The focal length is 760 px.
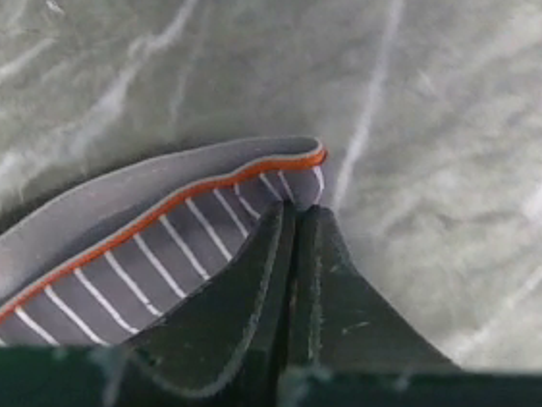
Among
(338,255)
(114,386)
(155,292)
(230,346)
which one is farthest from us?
(155,292)

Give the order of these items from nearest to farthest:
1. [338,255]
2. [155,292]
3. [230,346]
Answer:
[230,346]
[338,255]
[155,292]

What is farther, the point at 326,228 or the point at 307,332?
the point at 326,228

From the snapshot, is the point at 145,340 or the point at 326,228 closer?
the point at 145,340

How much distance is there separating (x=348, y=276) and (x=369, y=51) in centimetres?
7.6

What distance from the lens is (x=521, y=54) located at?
0.18m

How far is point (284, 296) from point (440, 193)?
109 mm

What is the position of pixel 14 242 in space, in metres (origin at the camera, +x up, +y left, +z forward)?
(-0.007, 0.050, 0.153)

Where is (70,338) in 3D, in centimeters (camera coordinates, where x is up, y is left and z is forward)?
(-2.9, 4.3, 17.0)

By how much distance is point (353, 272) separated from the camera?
10.6 centimetres

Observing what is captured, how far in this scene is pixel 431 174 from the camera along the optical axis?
192mm

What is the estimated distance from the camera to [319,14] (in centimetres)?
15.6

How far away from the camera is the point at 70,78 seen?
0.14 meters

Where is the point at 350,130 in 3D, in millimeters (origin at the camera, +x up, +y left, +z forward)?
(17, -19, 175)

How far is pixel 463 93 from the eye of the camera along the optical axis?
182 millimetres

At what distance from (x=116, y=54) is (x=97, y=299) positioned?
55 mm

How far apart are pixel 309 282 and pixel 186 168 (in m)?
0.07

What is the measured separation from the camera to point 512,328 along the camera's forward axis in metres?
0.24

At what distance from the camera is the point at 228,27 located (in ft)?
0.49

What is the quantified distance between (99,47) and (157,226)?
0.04 metres

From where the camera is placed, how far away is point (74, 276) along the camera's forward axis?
0.533ft

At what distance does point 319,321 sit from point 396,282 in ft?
0.41

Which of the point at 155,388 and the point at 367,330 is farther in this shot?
the point at 367,330
